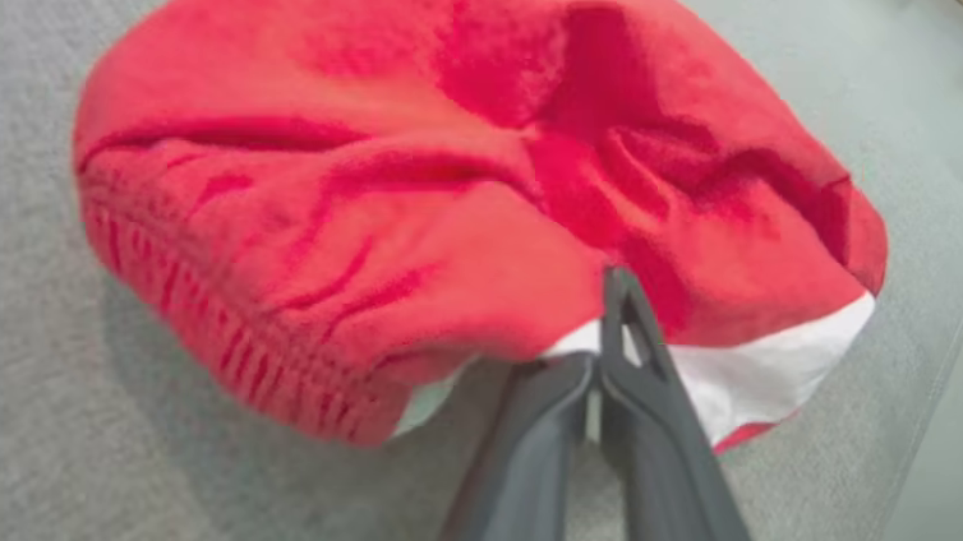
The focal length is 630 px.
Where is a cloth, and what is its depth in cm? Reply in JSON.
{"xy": [328, 243], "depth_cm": 9.7}
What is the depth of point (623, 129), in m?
0.145
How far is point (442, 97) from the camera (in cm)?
13.4
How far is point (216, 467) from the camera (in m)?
0.125
